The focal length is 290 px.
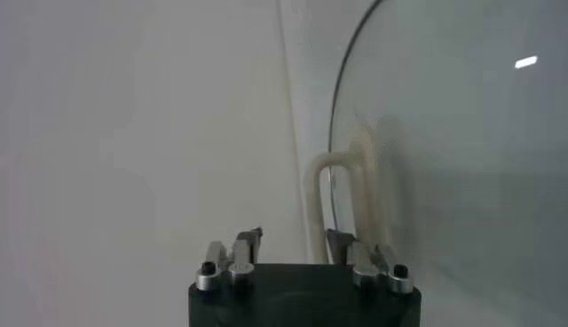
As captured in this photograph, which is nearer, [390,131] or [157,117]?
[390,131]

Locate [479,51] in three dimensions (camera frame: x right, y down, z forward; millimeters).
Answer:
(90, -52, 133)

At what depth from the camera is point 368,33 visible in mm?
227

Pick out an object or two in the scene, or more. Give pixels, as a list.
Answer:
- cream handle (314, 203)

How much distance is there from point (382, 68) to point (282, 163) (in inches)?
13.48

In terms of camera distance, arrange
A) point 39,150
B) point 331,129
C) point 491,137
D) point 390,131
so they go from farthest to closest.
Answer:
point 39,150, point 331,129, point 390,131, point 491,137

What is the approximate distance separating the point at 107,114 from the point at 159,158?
11.3cm

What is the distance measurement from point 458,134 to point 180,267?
0.489 meters

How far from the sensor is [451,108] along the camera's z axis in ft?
0.506

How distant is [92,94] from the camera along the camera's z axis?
0.491 metres

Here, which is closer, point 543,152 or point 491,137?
point 543,152

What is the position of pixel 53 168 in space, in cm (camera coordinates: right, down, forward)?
(-38.3, 0.6, 47.7)

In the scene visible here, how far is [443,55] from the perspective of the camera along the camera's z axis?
0.510 feet

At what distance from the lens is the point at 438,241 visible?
17.9 centimetres

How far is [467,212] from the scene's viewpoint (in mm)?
154

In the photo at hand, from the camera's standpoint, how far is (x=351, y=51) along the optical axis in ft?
0.849

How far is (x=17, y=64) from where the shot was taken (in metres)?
0.473

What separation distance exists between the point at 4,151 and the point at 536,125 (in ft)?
2.146
